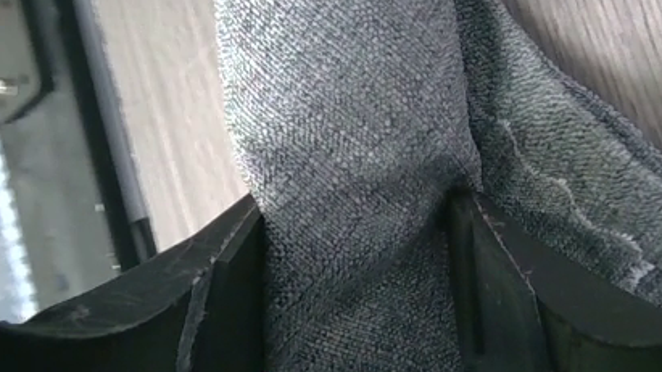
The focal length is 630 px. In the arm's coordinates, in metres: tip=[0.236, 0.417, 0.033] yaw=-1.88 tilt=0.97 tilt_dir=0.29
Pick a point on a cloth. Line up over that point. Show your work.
Cloth: at (387, 87)
Going straight down, the gripper lands at: (415, 191)
Error right in the picture ≈ 0.019 m, ignoring height (the point only appears left of the landing spot because of the viewpoint)
Error up in the picture ≈ 0.029 m
Picture right, in the arm's axes = (cos(yaw), sin(yaw)) = (cos(-1.88), sin(-1.88)) = (-0.304, -0.953)
Picture up, in the arm's axes = (-sin(yaw), cos(yaw)) = (0.953, -0.304)
Move = error right × picture right + error up × picture up = 0.019 × (-0.304, -0.953) + 0.029 × (0.953, -0.304) = (0.022, -0.027) m
Target = tip + move = (0.236, 0.417) + (0.022, -0.027) = (0.258, 0.390) m
Length of the move = √(0.022² + (-0.027)²) = 0.035 m
Lined up to begin with (within 0.02 m)? 0.035 ≥ 0.02, so no
